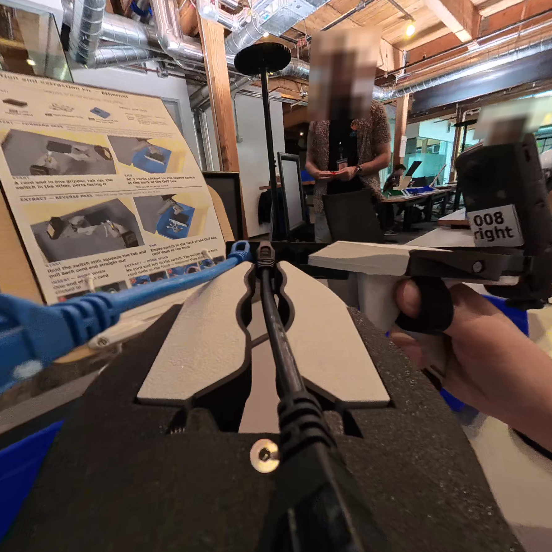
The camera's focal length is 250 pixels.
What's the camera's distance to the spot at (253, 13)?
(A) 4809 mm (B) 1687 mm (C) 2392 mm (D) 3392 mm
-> C
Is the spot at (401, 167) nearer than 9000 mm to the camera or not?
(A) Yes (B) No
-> A
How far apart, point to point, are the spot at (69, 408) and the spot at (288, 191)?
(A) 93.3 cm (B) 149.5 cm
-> A
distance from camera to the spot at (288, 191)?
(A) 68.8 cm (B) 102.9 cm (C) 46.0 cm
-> B
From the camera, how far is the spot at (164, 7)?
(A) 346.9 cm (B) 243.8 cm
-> B
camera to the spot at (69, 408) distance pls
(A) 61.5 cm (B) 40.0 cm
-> B
